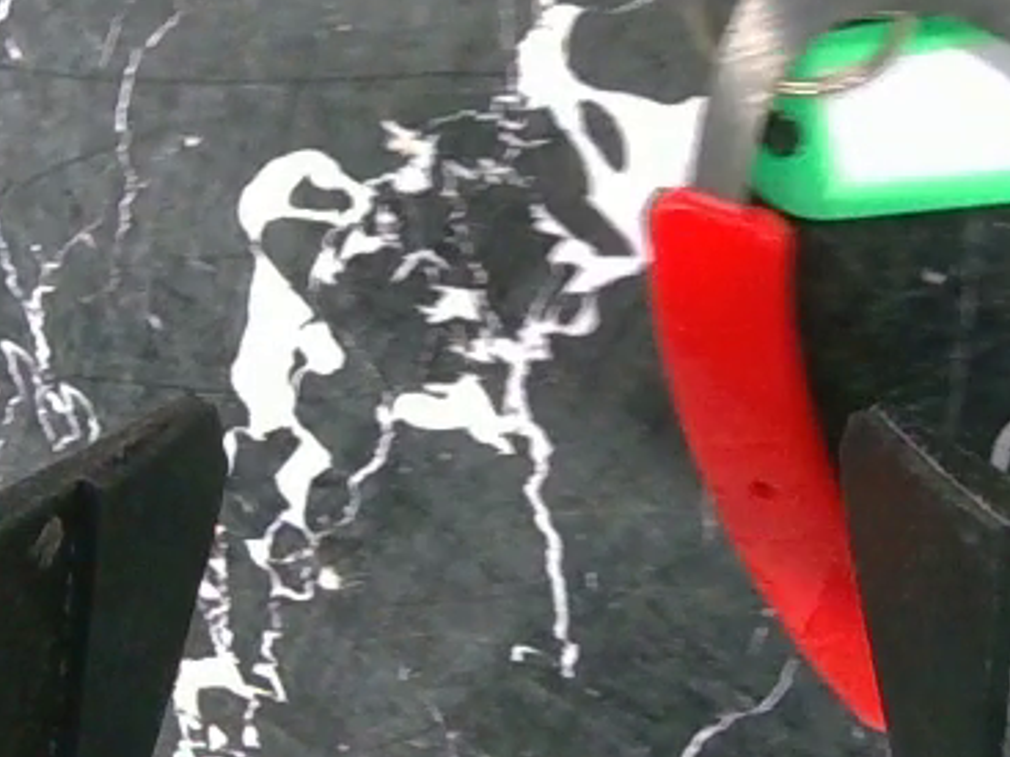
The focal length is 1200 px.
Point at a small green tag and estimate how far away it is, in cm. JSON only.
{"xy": [961, 130], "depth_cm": 13.0}
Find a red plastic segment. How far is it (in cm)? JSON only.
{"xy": [719, 240], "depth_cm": 14.1}
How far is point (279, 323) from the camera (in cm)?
18.2
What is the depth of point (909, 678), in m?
0.12
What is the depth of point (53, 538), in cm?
10.2
